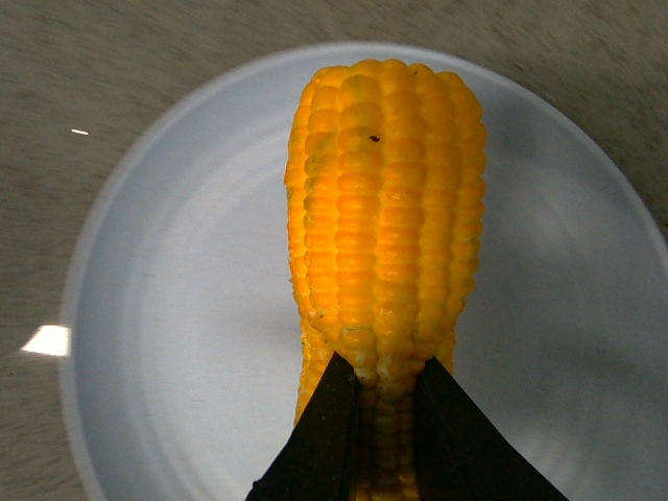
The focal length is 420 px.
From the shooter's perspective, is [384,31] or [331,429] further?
[384,31]

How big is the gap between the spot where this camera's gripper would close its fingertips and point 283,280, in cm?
7.7

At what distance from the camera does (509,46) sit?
0.544 ft

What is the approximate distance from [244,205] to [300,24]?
8.8 cm

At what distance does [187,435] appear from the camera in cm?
17.5

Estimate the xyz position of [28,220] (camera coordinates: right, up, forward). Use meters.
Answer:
(-0.164, 0.019, 0.220)

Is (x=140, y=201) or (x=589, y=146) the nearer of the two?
(x=589, y=146)

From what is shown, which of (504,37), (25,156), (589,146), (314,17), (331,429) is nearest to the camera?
(331,429)

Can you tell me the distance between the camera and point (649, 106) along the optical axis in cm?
15.3

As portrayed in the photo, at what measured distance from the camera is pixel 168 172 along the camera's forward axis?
16.7cm

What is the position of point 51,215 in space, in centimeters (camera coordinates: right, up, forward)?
(-14.9, 2.1, 21.6)

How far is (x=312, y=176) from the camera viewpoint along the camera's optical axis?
3.54 inches

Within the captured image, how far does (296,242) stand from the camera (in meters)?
0.10

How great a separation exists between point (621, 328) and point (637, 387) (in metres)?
0.02

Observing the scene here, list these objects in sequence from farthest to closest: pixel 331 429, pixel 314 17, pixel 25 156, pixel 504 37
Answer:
1. pixel 25 156
2. pixel 314 17
3. pixel 504 37
4. pixel 331 429

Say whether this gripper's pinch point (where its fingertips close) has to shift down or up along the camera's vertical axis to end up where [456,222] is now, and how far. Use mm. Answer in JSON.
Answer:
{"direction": "up", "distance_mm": 30}

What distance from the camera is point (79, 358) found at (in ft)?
0.55

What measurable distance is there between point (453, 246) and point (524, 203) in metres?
0.08

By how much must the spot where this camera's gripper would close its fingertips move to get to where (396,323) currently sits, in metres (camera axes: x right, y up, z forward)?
(0.005, 0.009, -0.016)

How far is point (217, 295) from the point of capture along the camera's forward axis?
0.18m

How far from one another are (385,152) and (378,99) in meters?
0.01

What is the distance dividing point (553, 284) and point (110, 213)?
0.570 feet

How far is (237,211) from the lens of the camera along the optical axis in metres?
0.18

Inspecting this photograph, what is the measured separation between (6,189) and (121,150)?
76 millimetres

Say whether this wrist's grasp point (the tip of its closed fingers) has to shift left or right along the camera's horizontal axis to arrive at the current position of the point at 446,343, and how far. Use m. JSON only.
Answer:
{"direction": "right", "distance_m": 0.017}

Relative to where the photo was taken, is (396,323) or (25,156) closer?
(396,323)

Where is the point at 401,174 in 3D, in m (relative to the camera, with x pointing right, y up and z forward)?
(0.014, 0.016, 0.084)
